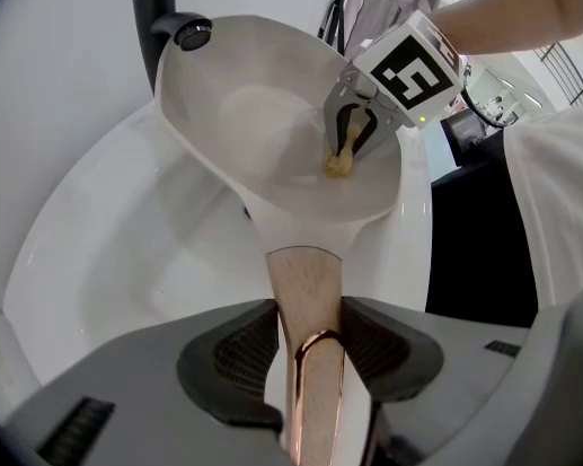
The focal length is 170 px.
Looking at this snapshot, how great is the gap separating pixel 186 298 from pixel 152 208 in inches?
4.06

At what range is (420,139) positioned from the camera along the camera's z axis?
9.32 inches

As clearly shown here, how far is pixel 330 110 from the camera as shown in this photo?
0.174 meters

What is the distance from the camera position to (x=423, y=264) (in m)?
0.160

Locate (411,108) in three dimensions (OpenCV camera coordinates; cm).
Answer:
(10.8, -11.2, 10.8)

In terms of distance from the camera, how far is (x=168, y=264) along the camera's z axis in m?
0.167

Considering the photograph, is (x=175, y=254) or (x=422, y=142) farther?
(x=422, y=142)

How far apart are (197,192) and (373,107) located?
224 mm

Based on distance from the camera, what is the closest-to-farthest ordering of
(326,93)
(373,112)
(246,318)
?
(246,318) → (373,112) → (326,93)

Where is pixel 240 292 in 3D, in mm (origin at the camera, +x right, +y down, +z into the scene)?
(-55, 65, 181)

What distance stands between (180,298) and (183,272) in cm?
2.8

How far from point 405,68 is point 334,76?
0.558 feet

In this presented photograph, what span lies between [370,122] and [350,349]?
240 mm

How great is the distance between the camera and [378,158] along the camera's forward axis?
21.6 centimetres

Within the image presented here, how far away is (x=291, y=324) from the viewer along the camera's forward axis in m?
0.089

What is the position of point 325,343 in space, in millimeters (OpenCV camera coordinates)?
(18, 62, 87)

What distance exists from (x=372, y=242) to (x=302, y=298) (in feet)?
0.375

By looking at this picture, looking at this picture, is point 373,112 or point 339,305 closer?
point 339,305

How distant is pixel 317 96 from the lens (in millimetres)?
224

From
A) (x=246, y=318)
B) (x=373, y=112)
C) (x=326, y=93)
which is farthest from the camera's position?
(x=326, y=93)

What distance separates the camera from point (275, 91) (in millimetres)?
211

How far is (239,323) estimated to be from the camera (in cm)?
6.6
